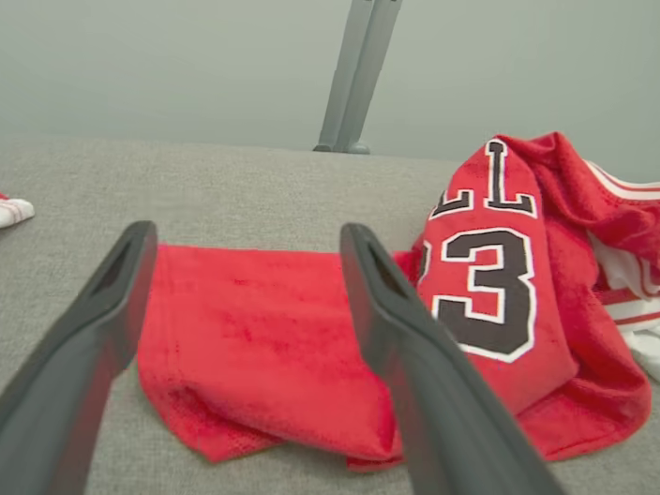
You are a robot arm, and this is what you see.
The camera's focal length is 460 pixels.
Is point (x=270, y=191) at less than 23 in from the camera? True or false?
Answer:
True.
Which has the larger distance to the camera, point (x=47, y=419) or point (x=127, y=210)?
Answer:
Point (x=127, y=210) is more distant.
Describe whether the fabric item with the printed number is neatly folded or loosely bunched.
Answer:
Loosely bunched
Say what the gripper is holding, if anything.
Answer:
Nothing clearly held
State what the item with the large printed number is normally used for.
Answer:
Wearing, as a sports jersey
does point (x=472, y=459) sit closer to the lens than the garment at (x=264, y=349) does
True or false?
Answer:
True.
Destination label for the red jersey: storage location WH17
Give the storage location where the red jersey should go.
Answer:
The red jersey should go to storage location WH17.
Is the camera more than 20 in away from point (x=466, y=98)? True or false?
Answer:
True.
